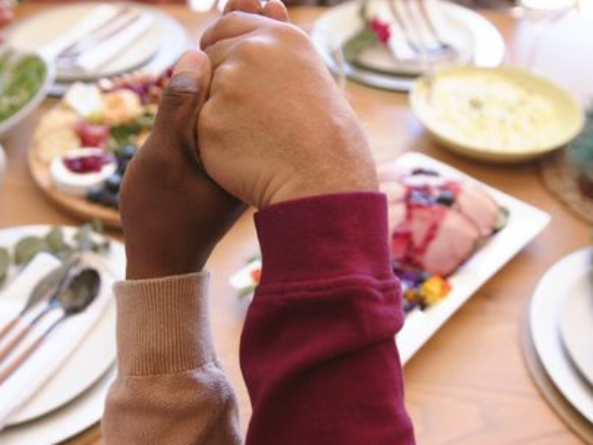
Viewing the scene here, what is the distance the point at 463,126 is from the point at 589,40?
1.67 ft

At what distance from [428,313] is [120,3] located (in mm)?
1049

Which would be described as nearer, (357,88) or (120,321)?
(120,321)

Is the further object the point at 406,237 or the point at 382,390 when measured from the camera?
the point at 406,237

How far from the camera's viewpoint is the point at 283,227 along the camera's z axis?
43cm

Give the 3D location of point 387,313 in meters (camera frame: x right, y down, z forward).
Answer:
(0.06, 0.06, 0.42)

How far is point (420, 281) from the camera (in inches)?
33.2

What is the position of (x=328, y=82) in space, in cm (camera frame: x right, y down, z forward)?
(2, -11, 51)

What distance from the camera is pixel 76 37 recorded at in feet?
4.37

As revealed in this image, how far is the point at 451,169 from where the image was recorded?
1028 mm

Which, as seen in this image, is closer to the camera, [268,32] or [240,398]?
[268,32]

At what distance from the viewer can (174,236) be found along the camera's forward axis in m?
0.53

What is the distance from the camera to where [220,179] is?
491mm

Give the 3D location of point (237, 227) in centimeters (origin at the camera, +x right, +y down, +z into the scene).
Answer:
(-8, 1, 94)

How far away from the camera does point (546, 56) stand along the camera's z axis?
1351 millimetres

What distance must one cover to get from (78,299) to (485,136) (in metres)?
0.69

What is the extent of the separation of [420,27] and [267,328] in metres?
1.09

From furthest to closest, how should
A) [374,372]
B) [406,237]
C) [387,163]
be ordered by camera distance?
[387,163] > [406,237] > [374,372]

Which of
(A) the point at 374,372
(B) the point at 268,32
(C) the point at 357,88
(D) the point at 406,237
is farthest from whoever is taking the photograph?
(C) the point at 357,88

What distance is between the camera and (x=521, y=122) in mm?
1122

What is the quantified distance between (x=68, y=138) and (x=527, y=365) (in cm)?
78

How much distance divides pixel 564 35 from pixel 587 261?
2.38ft

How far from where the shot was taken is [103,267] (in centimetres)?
84
